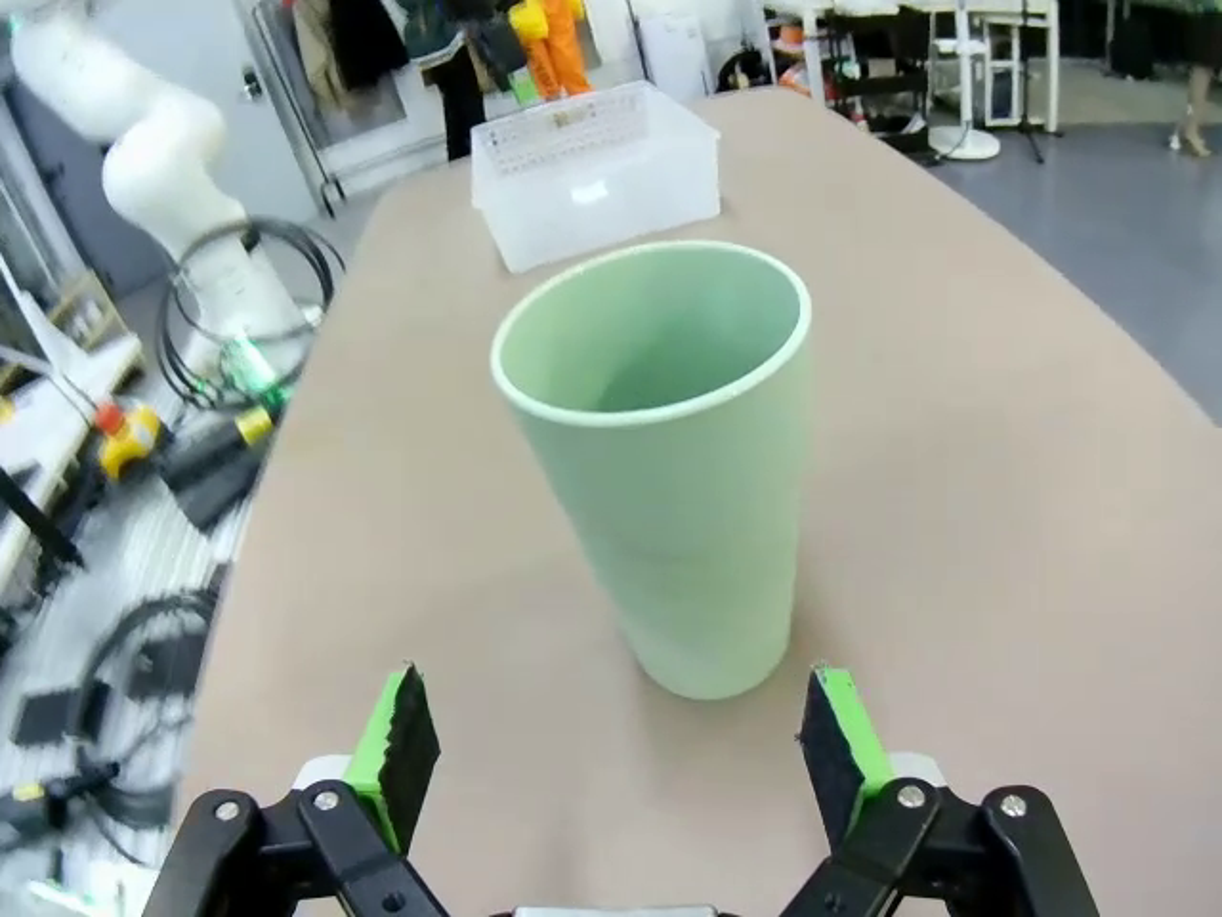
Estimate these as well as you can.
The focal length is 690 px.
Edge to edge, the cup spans 75 millimetres.
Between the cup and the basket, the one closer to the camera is the cup.
